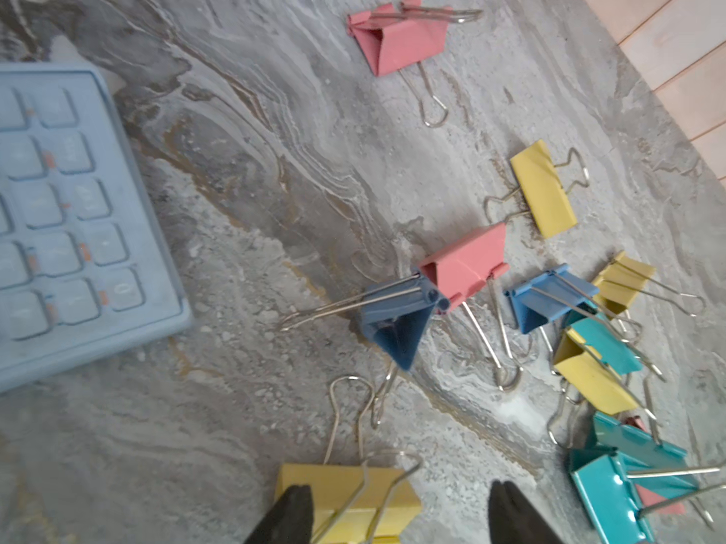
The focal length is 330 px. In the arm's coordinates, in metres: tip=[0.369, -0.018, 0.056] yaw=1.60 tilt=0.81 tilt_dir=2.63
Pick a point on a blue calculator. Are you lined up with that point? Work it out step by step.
Blue calculator: at (34, 233)
Going straight down, the gripper lands at: (361, 470)
Error right in the picture ≈ -0.094 m
Error up in the picture ≈ 0.066 m
Picture right, in the arm's axes = (cos(yaw), sin(yaw)) = (cos(1.60), sin(1.60)) = (-0.029, 1.000)
Picture up, in the arm's axes = (-sin(yaw), cos(yaw)) = (-1.000, -0.029)
Move = error right · picture right + error up · picture up = -0.094 · (-0.029, 1.000) + 0.066 · (-1.000, -0.029) = (-0.063, -0.096) m
Goal = tip + move = (0.369, -0.018) + (-0.063, -0.096) = (0.306, -0.114) m
Distance to move = √((-0.063)² + (-0.096)²) = 0.115 m
Lined up (within 0.02 m)? 0.115 ≥ 0.02, so no
